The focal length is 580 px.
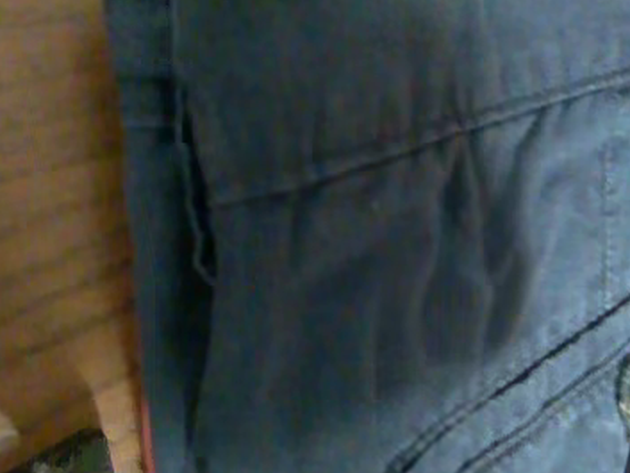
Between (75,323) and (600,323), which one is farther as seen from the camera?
(600,323)

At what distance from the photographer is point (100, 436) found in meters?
0.10

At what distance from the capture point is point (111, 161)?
103 millimetres

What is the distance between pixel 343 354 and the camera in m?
0.11

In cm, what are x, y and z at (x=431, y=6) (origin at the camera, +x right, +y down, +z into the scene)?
(2.3, -4.5, 11.4)

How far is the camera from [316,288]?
10.4 cm

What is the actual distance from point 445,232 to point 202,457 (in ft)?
0.21

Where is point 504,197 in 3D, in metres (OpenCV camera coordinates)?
(0.042, -0.009, 0.125)

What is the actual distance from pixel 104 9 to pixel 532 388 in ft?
0.38

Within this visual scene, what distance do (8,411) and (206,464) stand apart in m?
0.03

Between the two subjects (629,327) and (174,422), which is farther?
(629,327)

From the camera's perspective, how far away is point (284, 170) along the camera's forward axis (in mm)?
102

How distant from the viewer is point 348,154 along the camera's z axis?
0.11 metres

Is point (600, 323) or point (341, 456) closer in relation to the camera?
point (341, 456)

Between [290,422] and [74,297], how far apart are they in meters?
0.04

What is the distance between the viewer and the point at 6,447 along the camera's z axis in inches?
3.71

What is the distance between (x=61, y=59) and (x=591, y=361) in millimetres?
130

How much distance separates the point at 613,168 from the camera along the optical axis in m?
0.14

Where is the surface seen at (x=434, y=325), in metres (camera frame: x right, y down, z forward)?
(0.024, 0.018, 0.115)

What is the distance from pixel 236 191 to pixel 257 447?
4.4 cm

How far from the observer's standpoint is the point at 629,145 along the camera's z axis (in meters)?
0.14
